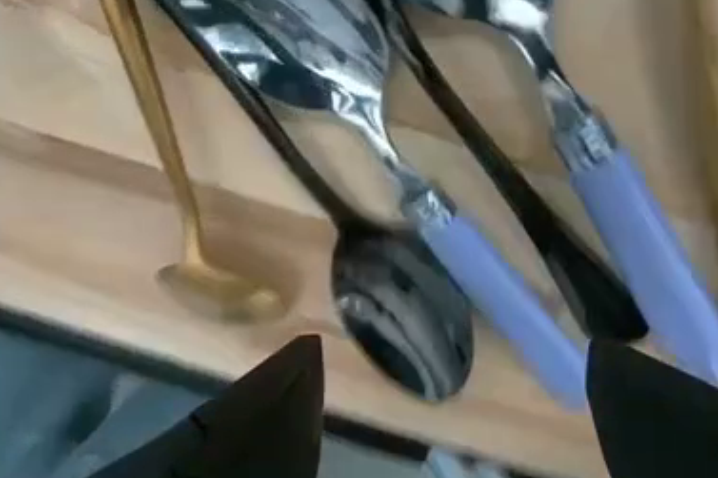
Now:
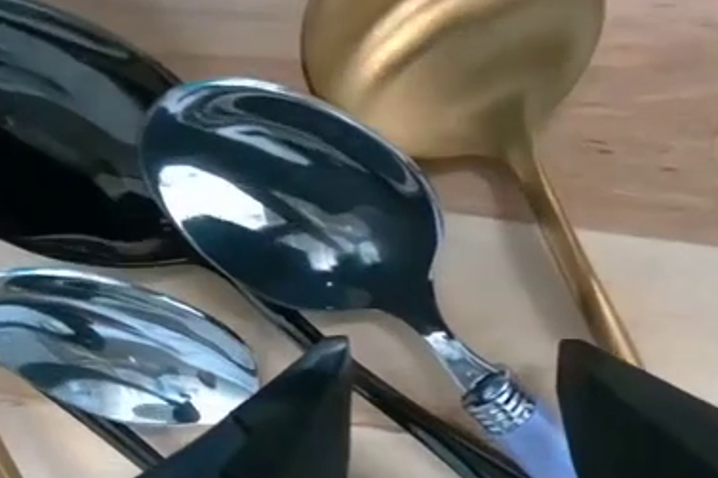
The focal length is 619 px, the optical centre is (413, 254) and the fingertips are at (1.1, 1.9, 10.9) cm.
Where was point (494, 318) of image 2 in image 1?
[604, 52]
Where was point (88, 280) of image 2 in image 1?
out of view
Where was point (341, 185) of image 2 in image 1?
out of view
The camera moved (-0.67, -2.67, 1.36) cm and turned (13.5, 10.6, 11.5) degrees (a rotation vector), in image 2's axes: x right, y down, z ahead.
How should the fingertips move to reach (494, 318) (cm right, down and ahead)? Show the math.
In image 1: (604, 52)
Lens distortion: small
With the camera's turn undone = (604, 52) rotated by (-13.5, -10.6, -11.5) degrees = (452, 188)
Shift in y = 188 - 318 = -130 px
Pixels from centre = 188 - 254 = -66 px
Depth = (focal length · move down - pixels from centre · move ahead) / shift = (619 · (-2.67) - (-66) · 1.36) / (-130) = (-1652.73 - (-89.76)) / (-130) = -1562.97 / (-130) = 12.0 cm
Right of the camera = (x - centre x) · depth / focal length = (494 - 413) · 12.0 / 619 = 1.6 cm
Down from the camera = (y - centre y) · depth / focal length = (318 - 254) · 12.0 / 619 = 1.2 cm
From the fingertips = (right, down, depth) - fingertips = (1.6, 1.2, 12.0) - (1.1, 1.9, 10.9) = (0.5, -0.7, 1.1) cm
If I closed now, would that point be between the fingertips? maybe
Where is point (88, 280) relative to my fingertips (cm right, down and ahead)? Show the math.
In image 1: out of view, so can't triangulate
Depth ≈ 10.0 cm
Right of the camera = (x - centre x) · depth / focal length = (88 - 413) · 10.0 / 619 = -5.3 cm
Down from the camera = (y - centre y) · depth / focal length = (280 - 254) · 10.0 / 619 = 0.4 cm
From the fingertips = (right, down, depth) - fingertips = (-5.3, 0.4, 10.0) - (1.1, 1.9, 10.9) = (-6.4, -1.5, -0.9) cm
If I closed now, would that point be between the fingertips? no
